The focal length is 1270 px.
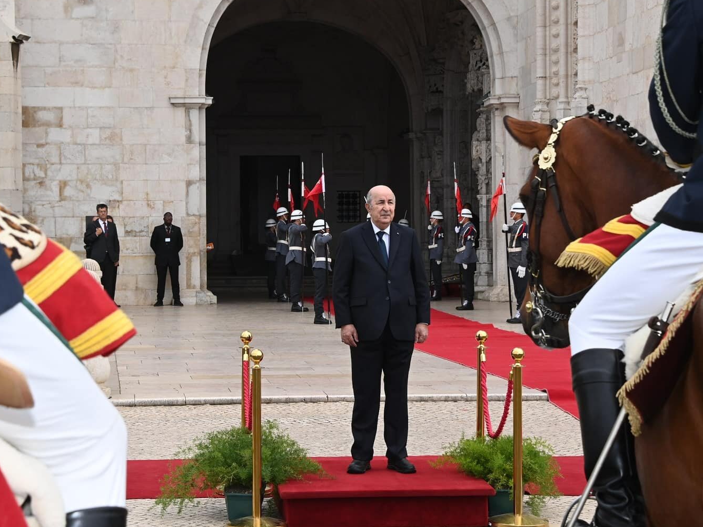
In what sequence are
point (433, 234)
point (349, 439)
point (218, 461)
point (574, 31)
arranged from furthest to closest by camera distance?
point (433, 234) → point (574, 31) → point (349, 439) → point (218, 461)

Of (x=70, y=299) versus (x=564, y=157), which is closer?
(x=70, y=299)

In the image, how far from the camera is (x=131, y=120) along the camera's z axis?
21689mm

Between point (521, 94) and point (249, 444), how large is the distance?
16566 millimetres

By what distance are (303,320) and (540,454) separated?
1317 cm

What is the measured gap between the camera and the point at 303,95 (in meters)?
37.2

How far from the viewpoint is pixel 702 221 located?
117 inches

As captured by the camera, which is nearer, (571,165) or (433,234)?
(571,165)

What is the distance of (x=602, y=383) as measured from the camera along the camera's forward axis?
3.23 m

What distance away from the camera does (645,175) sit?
383 cm

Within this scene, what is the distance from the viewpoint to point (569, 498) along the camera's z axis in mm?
7156

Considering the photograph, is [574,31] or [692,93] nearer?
[692,93]

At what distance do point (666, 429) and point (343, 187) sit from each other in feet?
112

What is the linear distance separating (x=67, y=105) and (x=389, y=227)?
48.7 feet

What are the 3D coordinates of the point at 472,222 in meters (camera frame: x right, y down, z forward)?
(2.29, -0.78, 24.21)

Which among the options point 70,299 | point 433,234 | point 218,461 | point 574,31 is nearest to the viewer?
point 70,299

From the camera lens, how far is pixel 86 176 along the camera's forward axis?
70.9 ft

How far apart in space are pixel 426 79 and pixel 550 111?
32.3 ft

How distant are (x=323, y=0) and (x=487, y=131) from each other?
8894mm

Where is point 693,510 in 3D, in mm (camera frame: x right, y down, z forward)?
(739, 534, 2806)

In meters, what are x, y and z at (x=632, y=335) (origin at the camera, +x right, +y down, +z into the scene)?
(0.68, 0.17, 3.12)

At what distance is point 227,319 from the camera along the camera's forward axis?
19.5m

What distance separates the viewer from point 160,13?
2166 centimetres
